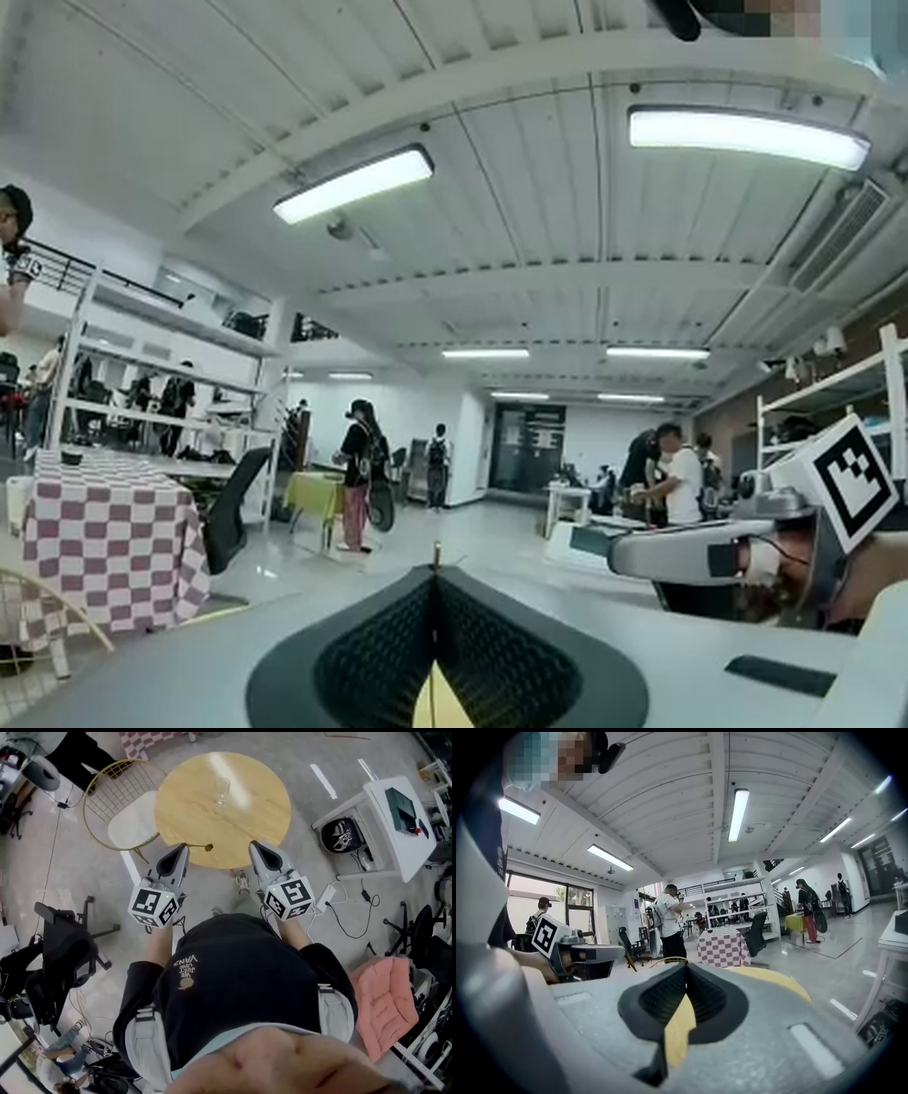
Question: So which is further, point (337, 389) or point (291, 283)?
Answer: Point (337, 389) is deeper.

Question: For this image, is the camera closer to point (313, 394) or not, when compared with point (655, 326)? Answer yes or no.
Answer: no

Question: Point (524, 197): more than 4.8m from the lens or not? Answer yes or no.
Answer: no

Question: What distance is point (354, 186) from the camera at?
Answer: That's 1.89m.

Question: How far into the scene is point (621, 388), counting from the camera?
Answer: It's 5.59m away.

